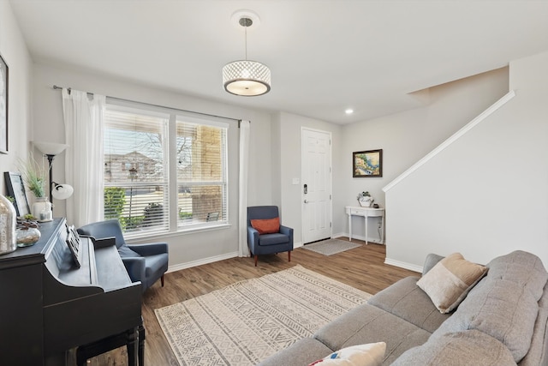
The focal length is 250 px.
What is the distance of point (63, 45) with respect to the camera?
238cm

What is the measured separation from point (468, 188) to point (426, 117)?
1797mm

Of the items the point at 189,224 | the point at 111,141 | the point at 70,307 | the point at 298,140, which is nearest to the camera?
the point at 70,307

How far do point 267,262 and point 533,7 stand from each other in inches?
155

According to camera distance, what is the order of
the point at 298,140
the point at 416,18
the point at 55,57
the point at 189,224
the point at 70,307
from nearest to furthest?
the point at 70,307 < the point at 416,18 < the point at 55,57 < the point at 189,224 < the point at 298,140

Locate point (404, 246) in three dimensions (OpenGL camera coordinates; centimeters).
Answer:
(197, -95, -375)

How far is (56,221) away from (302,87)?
305cm

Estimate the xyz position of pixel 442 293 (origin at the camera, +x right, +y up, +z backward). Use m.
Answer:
(1.13, -0.74, -1.66)

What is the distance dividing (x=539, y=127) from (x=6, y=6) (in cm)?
481

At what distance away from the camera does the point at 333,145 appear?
18.6 feet

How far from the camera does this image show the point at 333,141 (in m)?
5.66

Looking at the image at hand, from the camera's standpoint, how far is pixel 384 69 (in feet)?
9.64

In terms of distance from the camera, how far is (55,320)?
3.76 feet

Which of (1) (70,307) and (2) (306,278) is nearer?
(1) (70,307)

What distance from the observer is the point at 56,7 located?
6.16 feet

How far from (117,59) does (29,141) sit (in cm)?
124

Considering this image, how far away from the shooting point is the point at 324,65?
2832mm

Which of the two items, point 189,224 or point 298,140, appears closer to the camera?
point 189,224

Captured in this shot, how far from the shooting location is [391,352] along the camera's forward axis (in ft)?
4.05

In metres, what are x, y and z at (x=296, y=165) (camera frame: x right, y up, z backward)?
(0.44, 0.35, -4.87)

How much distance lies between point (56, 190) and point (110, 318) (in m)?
1.74

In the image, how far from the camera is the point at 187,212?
3840 mm

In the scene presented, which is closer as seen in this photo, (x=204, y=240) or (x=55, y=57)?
(x=55, y=57)
